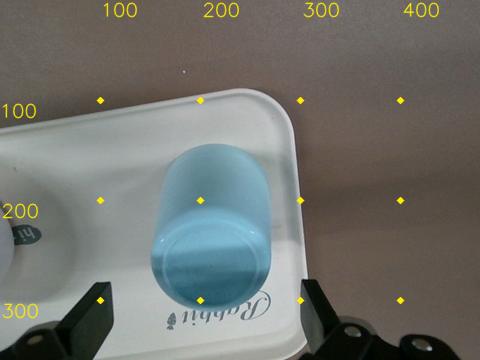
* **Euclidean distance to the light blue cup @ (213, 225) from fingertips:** 0.046 m.
